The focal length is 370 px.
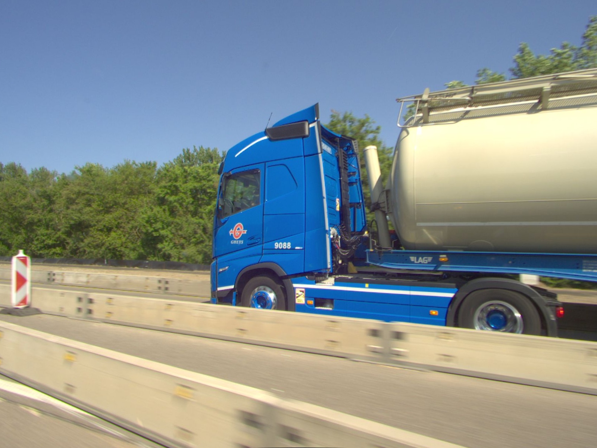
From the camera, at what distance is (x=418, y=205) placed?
21.4ft

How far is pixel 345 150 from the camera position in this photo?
6.10 m

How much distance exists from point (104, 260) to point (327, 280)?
86.5 ft

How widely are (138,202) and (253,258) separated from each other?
2679 cm

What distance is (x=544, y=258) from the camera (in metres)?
5.30

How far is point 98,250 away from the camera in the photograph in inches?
1148

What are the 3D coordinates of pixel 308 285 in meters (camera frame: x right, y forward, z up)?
(0.18, 6.30, -1.02)

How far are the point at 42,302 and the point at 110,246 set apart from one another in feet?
97.0

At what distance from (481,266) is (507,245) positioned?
460 mm

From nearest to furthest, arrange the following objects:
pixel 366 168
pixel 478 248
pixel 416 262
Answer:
pixel 478 248 < pixel 416 262 < pixel 366 168

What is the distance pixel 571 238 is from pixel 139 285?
11.9 meters

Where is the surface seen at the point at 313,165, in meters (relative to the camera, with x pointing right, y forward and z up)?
(0.26, 6.41, 0.97)

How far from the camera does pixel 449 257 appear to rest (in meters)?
5.80

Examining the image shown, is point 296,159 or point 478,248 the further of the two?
point 296,159

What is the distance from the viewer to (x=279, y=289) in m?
6.54

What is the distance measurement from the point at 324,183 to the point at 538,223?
3.18m

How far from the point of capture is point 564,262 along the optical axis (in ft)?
17.1

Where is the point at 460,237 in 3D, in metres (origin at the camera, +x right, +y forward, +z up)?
(2.48, 5.61, -0.19)

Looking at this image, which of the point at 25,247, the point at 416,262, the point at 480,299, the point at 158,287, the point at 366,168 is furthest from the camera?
the point at 25,247

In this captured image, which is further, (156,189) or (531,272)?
(156,189)

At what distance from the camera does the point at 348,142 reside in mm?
7526

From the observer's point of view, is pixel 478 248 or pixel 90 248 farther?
pixel 90 248

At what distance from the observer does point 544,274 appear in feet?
17.1
